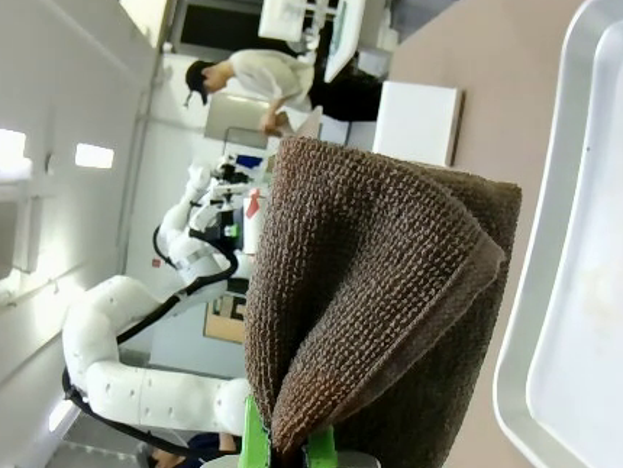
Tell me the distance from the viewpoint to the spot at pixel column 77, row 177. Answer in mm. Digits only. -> 4033
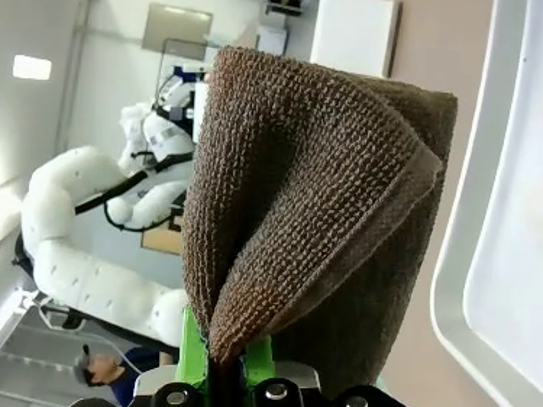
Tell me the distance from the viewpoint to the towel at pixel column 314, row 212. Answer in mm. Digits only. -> 108
